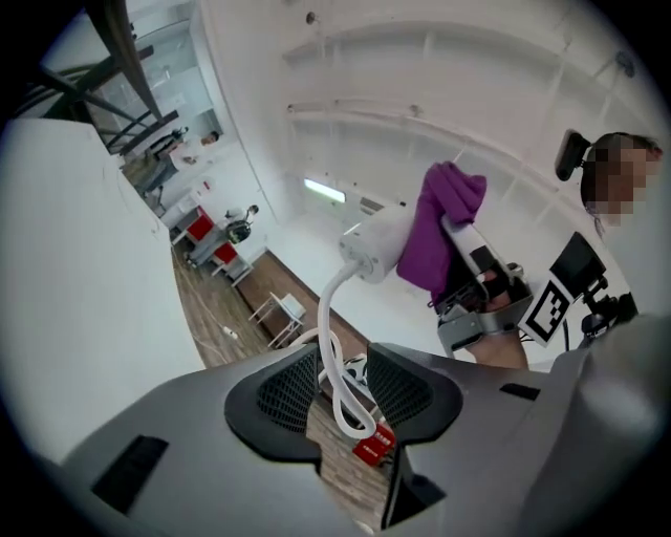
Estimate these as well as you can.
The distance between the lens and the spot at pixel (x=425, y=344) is 2.86 meters.
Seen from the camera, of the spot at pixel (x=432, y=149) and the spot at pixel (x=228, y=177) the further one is the spot at pixel (x=228, y=177).
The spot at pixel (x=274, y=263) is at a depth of 4.31 meters.
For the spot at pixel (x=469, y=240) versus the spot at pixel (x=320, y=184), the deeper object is the spot at pixel (x=320, y=184).
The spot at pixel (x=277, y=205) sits 4.32 meters from the camera.
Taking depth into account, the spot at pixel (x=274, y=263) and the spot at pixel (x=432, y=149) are 4.41 meters apart.
